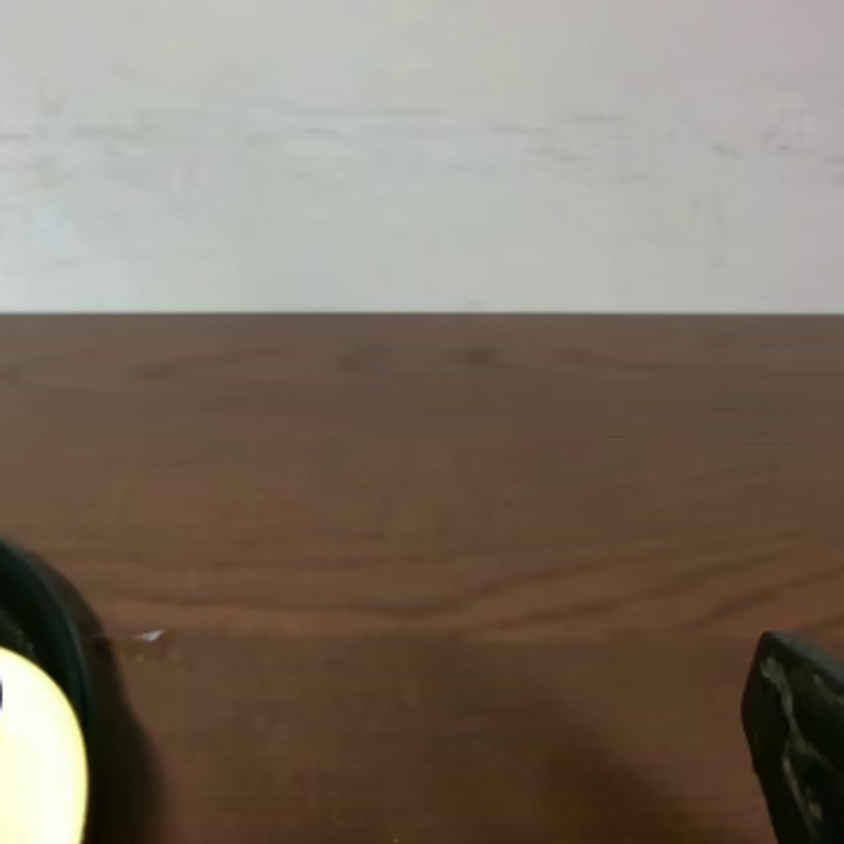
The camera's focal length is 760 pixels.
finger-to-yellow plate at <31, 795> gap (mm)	187
